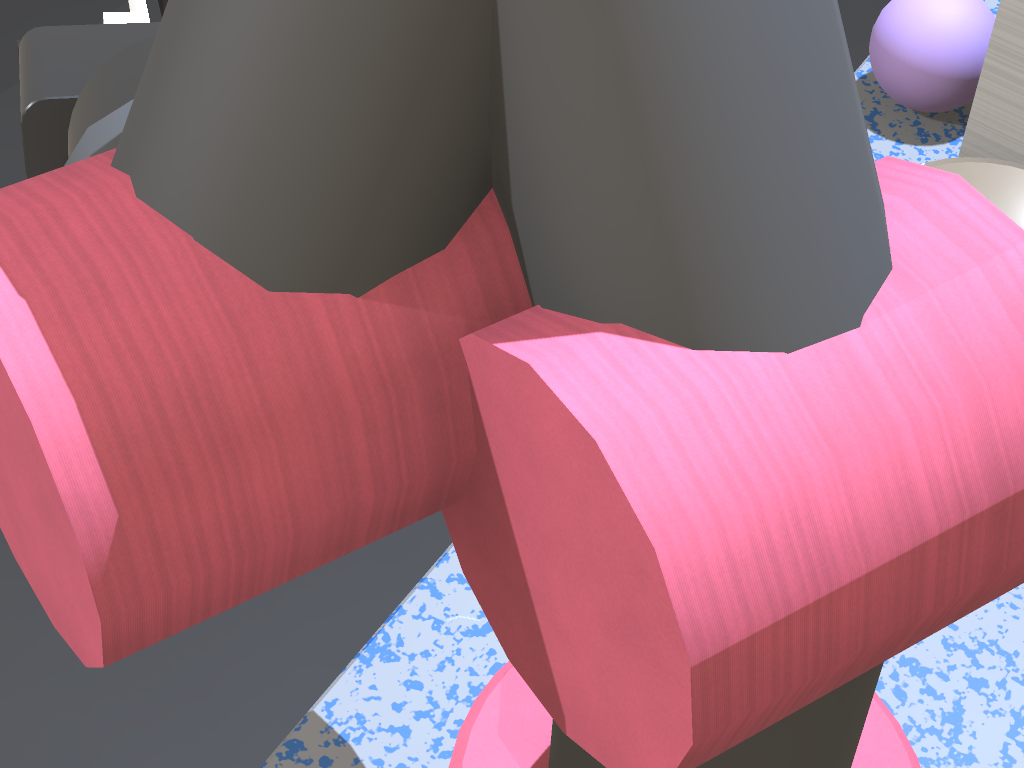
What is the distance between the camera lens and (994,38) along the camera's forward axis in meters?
0.72

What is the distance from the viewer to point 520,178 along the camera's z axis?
0.39 metres

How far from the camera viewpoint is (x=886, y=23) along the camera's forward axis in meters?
0.78

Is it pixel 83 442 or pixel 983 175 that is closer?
pixel 83 442

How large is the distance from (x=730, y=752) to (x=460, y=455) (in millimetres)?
100

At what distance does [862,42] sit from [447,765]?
1617 millimetres

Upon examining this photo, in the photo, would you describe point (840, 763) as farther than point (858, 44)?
No

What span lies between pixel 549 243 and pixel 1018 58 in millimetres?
392

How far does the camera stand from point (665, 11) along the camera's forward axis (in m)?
0.36

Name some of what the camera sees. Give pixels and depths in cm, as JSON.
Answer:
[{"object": "ball", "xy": [930, 51], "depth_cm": 76.5}]

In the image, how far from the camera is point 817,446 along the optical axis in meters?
0.37

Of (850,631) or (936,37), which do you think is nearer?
(850,631)

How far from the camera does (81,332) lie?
1.212 feet

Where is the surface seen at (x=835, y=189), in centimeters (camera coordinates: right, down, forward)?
(6.5, -3.9, 37.9)

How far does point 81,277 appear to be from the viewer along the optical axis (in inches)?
14.70

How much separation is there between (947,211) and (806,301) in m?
0.05

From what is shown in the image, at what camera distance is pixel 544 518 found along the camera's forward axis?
39.7cm

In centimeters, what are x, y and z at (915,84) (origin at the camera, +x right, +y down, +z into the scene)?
(16.6, -12.4, 77.4)
